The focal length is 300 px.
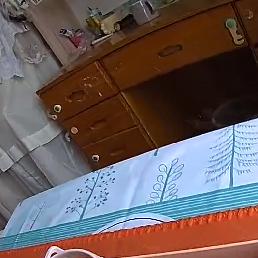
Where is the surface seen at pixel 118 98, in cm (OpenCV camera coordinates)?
(-4.2, -11.9, 115.1)

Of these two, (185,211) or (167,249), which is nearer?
(167,249)

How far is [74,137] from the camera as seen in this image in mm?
1343

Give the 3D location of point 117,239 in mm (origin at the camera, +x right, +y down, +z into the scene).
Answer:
(-14, 115, 304)

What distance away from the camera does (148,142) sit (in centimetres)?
123.1

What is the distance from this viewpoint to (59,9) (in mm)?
1472

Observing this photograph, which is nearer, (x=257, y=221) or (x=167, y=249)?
(x=257, y=221)

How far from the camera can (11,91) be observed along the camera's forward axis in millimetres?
1306

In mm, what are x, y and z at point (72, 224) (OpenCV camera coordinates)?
(-80, 123, 389)

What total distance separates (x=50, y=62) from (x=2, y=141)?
1.428ft

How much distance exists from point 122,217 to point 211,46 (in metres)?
0.738

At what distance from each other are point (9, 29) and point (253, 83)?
1.134 m

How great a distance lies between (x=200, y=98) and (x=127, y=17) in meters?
0.527

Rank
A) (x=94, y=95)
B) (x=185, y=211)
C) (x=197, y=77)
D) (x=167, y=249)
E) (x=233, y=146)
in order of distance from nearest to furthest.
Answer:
(x=167, y=249), (x=185, y=211), (x=233, y=146), (x=94, y=95), (x=197, y=77)

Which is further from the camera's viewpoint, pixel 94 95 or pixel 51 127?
pixel 51 127

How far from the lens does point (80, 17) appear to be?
1551mm

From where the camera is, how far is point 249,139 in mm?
319

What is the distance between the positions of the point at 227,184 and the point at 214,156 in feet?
0.181

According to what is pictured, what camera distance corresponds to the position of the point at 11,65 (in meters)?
1.312

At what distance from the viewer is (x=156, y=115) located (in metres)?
1.268

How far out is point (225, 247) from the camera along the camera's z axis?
16.8 cm

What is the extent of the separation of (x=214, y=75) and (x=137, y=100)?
35.2 centimetres

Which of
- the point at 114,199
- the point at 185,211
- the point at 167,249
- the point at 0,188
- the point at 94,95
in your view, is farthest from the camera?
the point at 0,188
